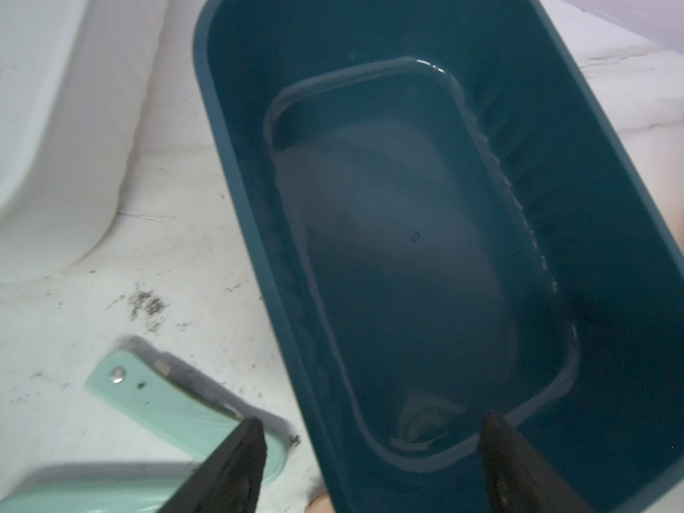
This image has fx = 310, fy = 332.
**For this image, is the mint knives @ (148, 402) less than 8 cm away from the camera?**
No.

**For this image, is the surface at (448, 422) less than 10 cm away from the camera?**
No.

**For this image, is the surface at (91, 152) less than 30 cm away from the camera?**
Yes.

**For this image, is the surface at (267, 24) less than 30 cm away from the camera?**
Yes.

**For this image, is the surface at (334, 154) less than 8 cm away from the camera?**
No.

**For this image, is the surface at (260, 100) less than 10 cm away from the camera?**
No.

